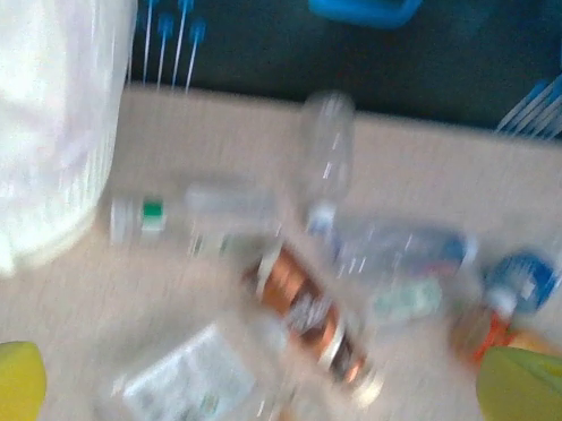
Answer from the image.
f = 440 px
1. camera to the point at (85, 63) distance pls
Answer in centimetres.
around 22.9cm
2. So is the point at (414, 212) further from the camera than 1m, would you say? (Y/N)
N
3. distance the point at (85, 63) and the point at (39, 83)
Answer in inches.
around 1.1in
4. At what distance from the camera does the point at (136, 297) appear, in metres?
around 0.411m
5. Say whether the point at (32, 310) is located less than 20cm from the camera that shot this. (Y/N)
N
